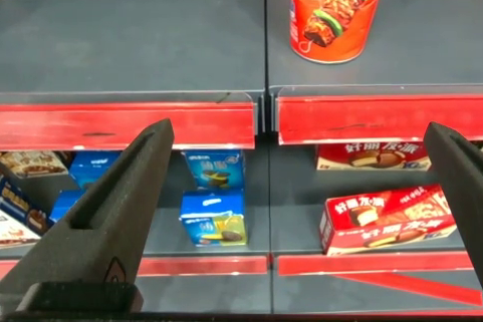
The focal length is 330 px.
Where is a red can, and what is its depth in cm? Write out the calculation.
Location: (337, 6)
Edges: (292, 12), (375, 12)
Size in the image = 375 - 292 = 83 px
Real size: about 7.2 cm
Depth = focal length * real size / size in the image = 330 * 7.2 / 83 = 28.6 cm
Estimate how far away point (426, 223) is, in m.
0.531
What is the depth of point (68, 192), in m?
0.549
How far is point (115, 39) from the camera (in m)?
0.309
